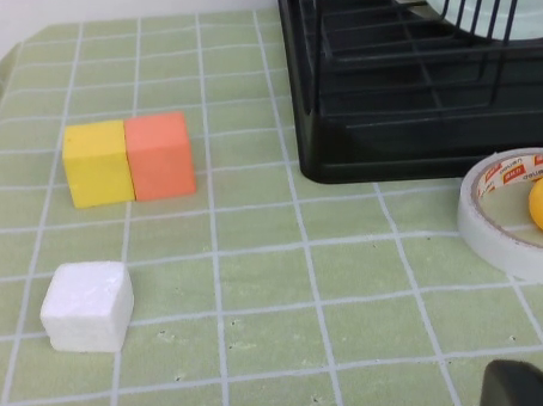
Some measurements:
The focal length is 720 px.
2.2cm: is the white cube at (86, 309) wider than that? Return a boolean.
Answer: true
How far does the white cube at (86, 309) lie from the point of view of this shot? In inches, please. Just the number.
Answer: 13.4
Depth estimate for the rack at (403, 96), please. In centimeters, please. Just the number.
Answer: 47.7
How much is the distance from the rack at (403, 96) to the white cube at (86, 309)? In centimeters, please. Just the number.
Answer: 25.7
